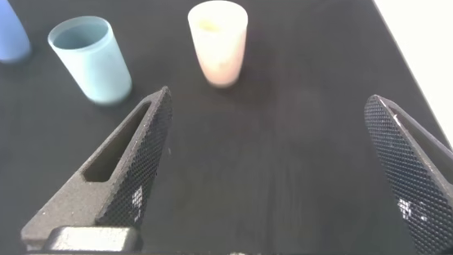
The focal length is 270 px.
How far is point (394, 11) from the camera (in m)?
0.585
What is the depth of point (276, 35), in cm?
51.4
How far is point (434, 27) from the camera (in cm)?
54.6
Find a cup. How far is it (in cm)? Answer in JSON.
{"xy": [82, 39], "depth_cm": 35.7}
